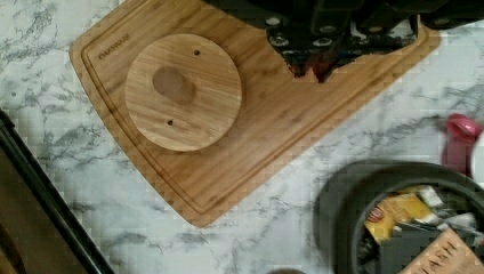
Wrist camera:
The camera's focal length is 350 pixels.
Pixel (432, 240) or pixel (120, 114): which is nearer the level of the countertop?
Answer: It's pixel (120, 114).
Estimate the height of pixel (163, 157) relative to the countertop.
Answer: It's 1.9 cm up.
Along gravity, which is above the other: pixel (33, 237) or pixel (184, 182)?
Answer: It's pixel (33, 237).
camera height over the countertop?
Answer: The camera is at 46.5 cm.
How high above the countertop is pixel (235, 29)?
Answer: Its height is 2.2 cm.
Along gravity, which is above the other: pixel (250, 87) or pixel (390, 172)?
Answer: It's pixel (390, 172).
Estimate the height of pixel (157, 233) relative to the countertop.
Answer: Its height is 0.0 cm.
